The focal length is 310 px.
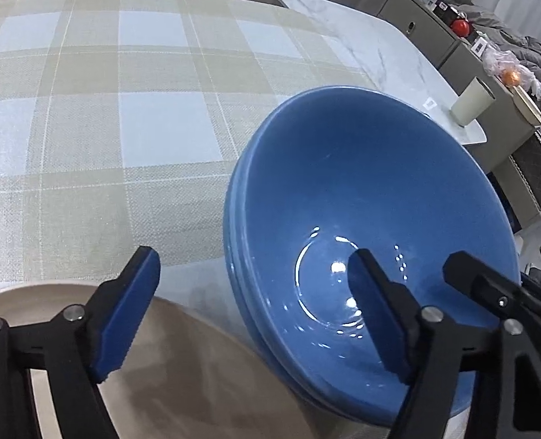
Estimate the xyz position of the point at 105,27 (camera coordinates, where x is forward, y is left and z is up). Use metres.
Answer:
(0.257, 0.187, 0.211)

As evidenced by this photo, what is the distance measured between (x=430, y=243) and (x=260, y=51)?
0.296 metres

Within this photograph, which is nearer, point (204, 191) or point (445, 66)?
point (204, 191)

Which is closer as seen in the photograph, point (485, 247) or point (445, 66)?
point (485, 247)

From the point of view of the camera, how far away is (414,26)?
47.85 inches

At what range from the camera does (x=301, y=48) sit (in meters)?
0.384

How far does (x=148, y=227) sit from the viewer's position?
186 mm

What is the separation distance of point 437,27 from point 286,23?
3.981 ft

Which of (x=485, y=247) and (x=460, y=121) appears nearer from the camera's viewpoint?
(x=485, y=247)

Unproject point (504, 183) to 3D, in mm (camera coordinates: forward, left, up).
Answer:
(1420, -1397, 147)

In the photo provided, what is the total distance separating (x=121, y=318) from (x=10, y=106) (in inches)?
8.95

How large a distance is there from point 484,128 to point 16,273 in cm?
153.7

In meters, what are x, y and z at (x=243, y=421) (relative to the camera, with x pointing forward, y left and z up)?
(0.144, 0.013, -0.115)

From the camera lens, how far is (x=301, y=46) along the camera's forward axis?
389 mm

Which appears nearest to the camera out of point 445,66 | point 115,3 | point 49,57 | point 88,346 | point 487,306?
point 88,346

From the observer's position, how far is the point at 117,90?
224 millimetres

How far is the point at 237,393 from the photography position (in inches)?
5.88

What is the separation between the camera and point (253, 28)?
0.364 meters

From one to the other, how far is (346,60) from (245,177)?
408 mm

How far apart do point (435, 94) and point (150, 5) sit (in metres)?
0.815

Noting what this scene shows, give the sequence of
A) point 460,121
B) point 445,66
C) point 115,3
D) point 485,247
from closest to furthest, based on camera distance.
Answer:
point 485,247
point 115,3
point 460,121
point 445,66

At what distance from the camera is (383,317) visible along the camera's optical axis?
86 mm

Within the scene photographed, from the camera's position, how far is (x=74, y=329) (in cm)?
6.6
